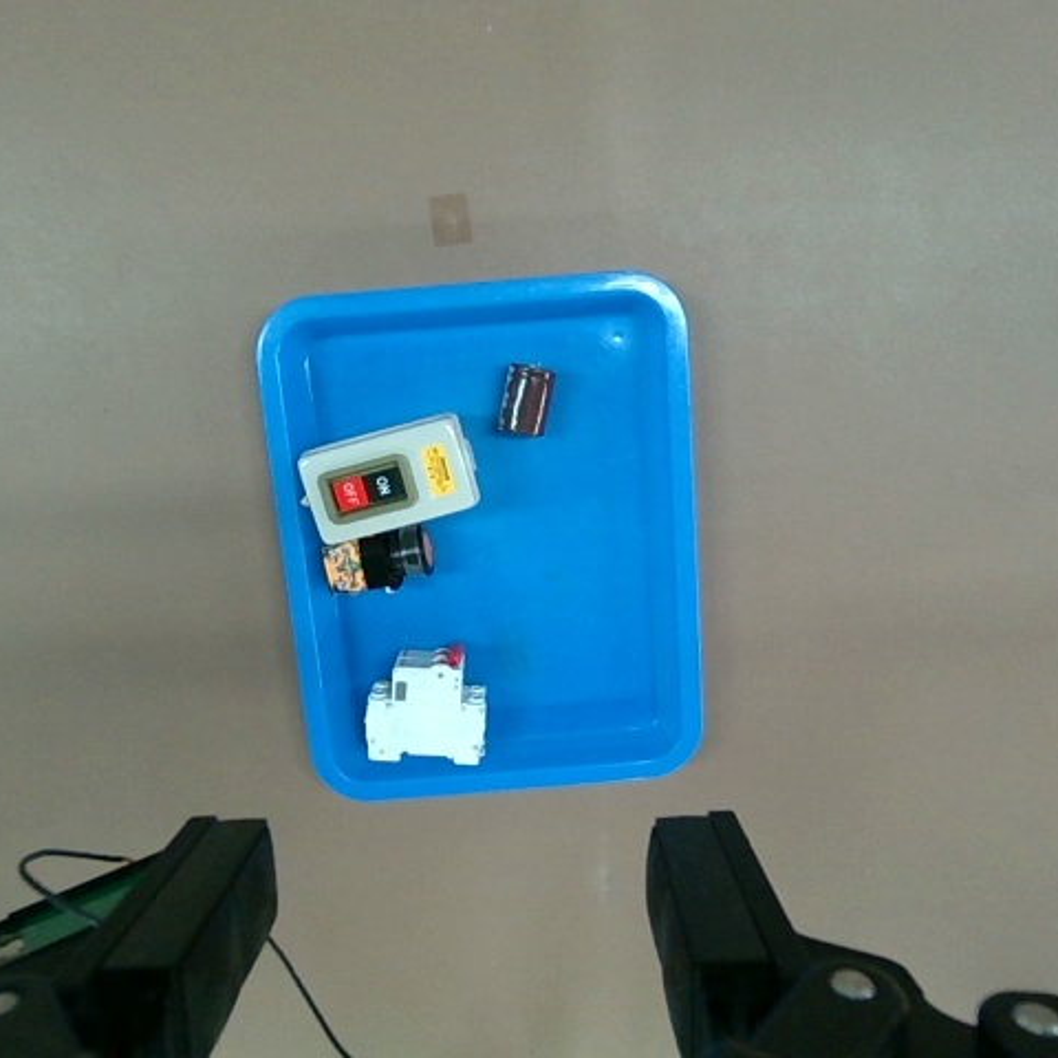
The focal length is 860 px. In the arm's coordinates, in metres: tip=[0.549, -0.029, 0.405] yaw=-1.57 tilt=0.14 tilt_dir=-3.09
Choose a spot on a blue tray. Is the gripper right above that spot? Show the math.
Blue tray: pixel (565, 585)
Going straight down, the gripper lands at: (495, 493)
Error right in the picture ≈ 0.046 m
Error up in the picture ≈ -0.064 m
Picture right, in the arm's axes = (cos(yaw), sin(yaw)) = (cos(-1.57), sin(-1.57)) = (0.001, -1.000)
Picture up, in the arm's axes = (-sin(yaw), cos(yaw)) = (1.000, 0.001)
Move = error right * picture right + error up * picture up = 0.046 * (0.001, -1.000) + (-0.064) * (1.000, 0.001) = (-0.064, -0.046) m
New position = tip + move = (0.549, -0.029) + (-0.064, -0.046) = (0.485, -0.075) m
Length of the move = sqrt((-0.064)^2 + (-0.046)^2) = 0.079 m
Lined up (within 0.02 m)? 0.079 >= 0.02, so no
